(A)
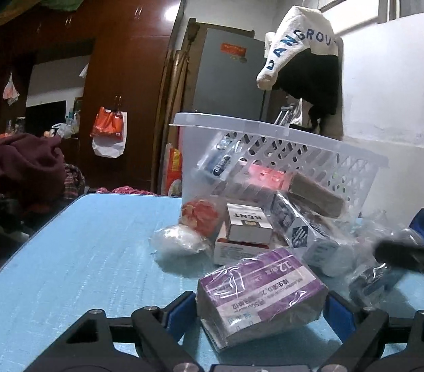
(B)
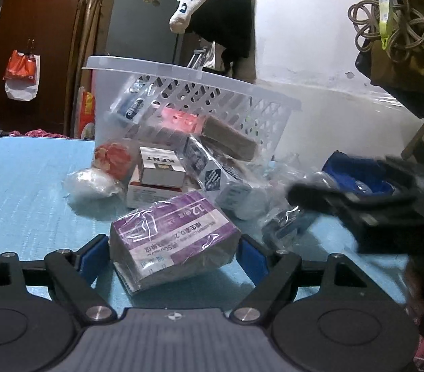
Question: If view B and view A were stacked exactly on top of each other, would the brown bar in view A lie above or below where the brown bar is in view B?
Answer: below

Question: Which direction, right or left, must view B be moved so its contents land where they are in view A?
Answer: right

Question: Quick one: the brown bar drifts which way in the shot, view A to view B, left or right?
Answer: left

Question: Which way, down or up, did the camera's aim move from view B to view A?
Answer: up

